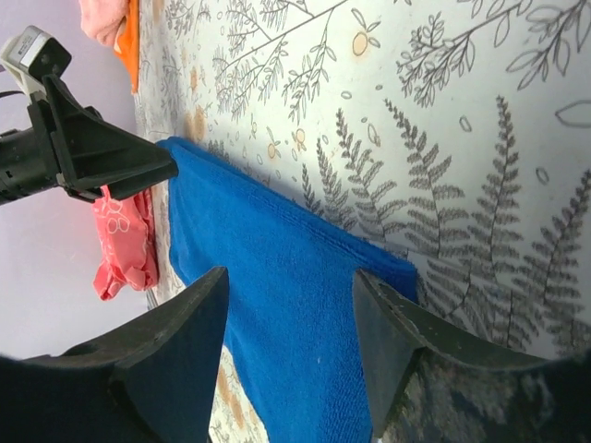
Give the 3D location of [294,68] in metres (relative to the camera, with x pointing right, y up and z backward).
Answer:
(-0.001, 0.072, -0.190)

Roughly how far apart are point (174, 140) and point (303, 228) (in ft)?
0.853

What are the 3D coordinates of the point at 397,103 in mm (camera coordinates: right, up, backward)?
(34, 39, -134)

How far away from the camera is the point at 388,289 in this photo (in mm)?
116

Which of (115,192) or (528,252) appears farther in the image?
(115,192)

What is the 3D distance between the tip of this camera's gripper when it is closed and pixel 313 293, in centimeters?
4.1

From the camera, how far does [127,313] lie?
851 millimetres

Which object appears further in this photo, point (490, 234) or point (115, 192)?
point (115, 192)

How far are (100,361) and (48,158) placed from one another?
0.339 metres

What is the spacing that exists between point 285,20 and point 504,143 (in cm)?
13.2

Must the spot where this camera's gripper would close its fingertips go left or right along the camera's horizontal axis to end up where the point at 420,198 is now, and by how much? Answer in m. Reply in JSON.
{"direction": "right", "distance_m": 0.042}

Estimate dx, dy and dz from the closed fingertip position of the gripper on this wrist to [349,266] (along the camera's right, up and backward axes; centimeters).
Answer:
(2.3, 0.1, -0.9)

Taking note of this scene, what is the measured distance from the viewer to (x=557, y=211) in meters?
0.092

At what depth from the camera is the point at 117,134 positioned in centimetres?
35.0

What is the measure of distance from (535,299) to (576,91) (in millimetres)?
49

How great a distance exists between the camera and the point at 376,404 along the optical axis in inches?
4.18

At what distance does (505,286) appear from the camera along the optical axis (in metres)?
0.106

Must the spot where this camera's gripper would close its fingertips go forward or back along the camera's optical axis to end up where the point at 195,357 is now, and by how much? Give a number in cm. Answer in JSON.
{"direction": "back", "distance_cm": 5.1}

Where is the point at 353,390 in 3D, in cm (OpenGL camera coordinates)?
(2.4, -7.0, -16.5)

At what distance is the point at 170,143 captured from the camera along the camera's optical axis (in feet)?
1.323

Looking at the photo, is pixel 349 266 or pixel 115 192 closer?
pixel 349 266

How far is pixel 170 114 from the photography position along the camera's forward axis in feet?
1.461

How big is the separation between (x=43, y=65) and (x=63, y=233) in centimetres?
45.3

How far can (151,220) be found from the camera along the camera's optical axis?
0.634m

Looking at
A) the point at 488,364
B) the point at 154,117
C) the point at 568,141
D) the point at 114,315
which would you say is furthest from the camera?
the point at 114,315

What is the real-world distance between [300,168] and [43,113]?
270mm

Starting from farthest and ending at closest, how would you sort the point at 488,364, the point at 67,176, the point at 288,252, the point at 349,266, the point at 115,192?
1. the point at 115,192
2. the point at 67,176
3. the point at 288,252
4. the point at 349,266
5. the point at 488,364
